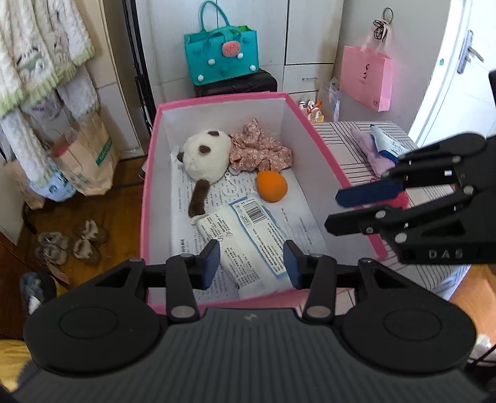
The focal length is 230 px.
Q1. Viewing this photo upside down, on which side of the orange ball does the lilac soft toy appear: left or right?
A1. left

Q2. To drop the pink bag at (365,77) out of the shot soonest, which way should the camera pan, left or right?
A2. left

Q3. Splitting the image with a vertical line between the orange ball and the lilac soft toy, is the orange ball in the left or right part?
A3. left

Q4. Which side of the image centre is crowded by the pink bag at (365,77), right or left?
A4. right

